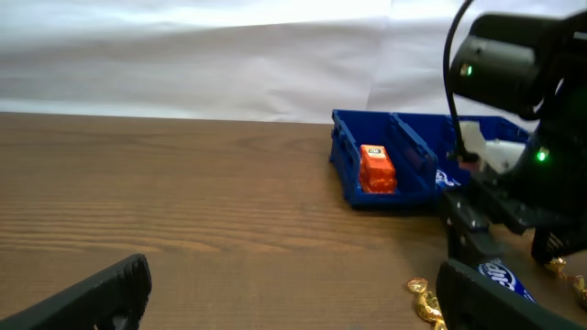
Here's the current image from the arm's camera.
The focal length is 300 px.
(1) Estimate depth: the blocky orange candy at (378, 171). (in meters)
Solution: 0.405
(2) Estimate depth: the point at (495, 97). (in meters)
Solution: 0.222
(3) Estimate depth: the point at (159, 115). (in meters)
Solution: 0.607
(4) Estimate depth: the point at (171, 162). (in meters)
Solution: 0.463
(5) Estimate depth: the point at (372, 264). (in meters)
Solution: 0.319
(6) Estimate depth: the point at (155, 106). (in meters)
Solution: 0.595
